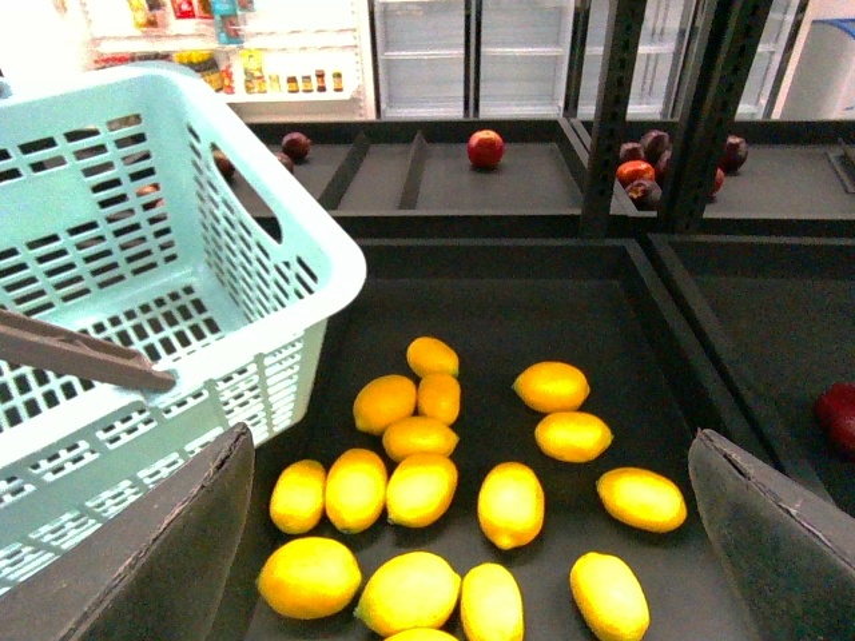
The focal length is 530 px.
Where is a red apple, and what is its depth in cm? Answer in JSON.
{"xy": [484, 148], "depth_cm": 134.3}
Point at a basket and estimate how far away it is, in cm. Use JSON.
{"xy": [160, 309], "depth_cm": 49.0}
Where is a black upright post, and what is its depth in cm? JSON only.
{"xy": [609, 107], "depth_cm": 82.2}
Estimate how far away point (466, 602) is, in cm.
45.0
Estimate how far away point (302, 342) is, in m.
0.310
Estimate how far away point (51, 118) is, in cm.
37.7
